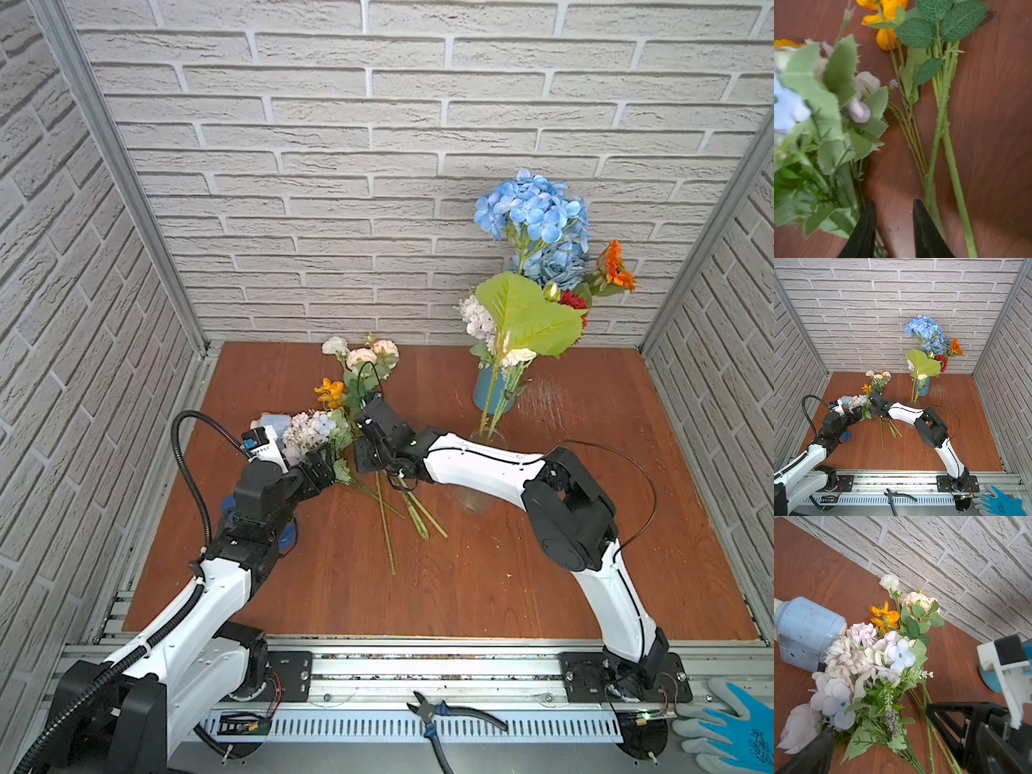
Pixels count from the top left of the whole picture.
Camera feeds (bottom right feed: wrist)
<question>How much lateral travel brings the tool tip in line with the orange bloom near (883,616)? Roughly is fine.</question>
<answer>I'd say 0.05 meters left.</answer>
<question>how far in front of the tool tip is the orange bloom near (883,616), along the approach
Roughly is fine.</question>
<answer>0.26 meters.</answer>
